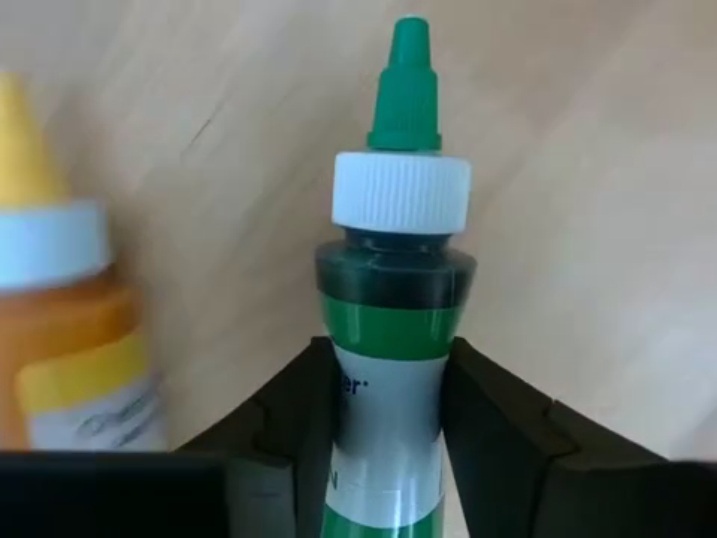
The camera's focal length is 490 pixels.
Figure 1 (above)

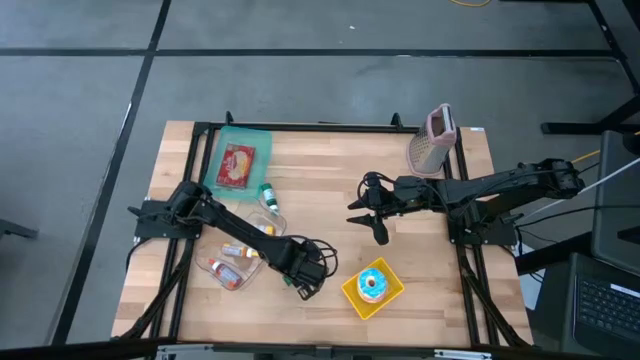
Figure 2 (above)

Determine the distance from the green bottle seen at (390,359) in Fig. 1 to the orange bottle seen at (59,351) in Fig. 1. Measured point to point, the green bottle seen at (390,359) in Fig. 1 and the orange bottle seen at (59,351) in Fig. 1 are 6.2 cm apart.
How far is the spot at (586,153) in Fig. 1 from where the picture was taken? Looking through the camera, the spot at (586,153) in Fig. 1 is about 12.4 cm away.
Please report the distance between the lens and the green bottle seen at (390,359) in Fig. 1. The green bottle seen at (390,359) in Fig. 1 appears at a camera distance of 8.9 cm.
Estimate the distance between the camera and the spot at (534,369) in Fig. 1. The spot at (534,369) in Fig. 1 appears at a camera distance of 13.7 cm.
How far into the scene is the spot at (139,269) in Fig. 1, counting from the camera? The spot at (139,269) in Fig. 1 lies at roughly 11.8 cm from the camera.
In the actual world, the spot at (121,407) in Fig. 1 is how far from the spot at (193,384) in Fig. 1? The Euclidean distance from the spot at (121,407) in Fig. 1 to the spot at (193,384) in Fig. 1 measures 3.1 cm.
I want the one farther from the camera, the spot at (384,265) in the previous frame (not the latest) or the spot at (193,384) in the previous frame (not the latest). Between the spot at (384,265) in the previous frame (not the latest) and the spot at (193,384) in the previous frame (not the latest), the greater distance from the camera belongs to the spot at (193,384) in the previous frame (not the latest).
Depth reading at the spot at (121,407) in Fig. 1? The camera sees the spot at (121,407) in Fig. 1 at a depth of 9.6 cm.
